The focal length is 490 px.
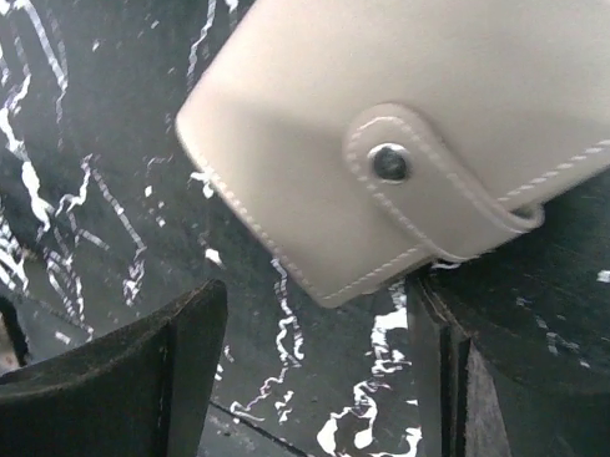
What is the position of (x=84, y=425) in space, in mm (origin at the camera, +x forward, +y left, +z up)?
(72, 31, -28)

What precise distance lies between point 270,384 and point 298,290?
0.062 meters

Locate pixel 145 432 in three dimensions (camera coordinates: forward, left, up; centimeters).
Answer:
(9.4, 3.0, -3.8)

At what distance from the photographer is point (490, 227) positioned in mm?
105

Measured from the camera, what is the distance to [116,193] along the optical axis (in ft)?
0.655

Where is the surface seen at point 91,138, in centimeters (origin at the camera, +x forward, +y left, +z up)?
(19.0, 8.0, 3.4)

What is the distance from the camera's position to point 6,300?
12.11 inches

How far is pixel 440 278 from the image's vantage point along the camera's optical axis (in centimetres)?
14.5

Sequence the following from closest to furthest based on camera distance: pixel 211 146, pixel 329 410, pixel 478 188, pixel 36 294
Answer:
1. pixel 478 188
2. pixel 211 146
3. pixel 329 410
4. pixel 36 294

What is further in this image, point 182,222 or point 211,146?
point 182,222

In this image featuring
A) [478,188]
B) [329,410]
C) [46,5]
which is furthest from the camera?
[329,410]

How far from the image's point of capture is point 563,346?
0.136m

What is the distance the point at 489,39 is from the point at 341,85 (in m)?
0.033

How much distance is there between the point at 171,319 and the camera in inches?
4.32

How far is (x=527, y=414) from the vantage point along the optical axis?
0.204 ft

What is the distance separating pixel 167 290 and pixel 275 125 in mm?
122

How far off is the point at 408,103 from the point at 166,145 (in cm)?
10.0

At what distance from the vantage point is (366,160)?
0.354ft

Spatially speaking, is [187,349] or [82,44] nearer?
[187,349]

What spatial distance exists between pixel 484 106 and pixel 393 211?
0.031m

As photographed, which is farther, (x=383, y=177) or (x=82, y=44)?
(x=82, y=44)

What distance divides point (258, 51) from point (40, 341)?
28.1 centimetres

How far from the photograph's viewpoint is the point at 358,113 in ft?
0.353
